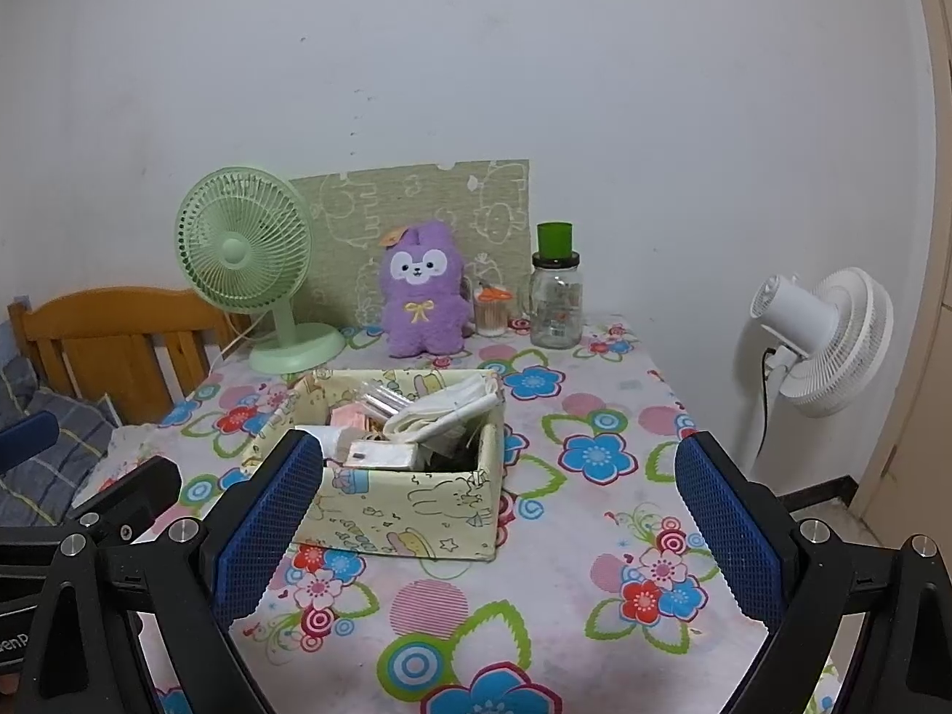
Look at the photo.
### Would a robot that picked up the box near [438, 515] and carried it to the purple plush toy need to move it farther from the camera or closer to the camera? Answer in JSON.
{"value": "farther"}

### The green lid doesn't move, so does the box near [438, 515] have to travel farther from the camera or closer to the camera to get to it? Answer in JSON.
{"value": "farther"}

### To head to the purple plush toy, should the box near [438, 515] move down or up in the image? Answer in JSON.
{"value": "up"}

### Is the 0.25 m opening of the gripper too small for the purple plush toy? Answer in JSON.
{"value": false}

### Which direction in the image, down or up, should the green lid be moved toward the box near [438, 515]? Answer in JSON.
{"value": "down"}

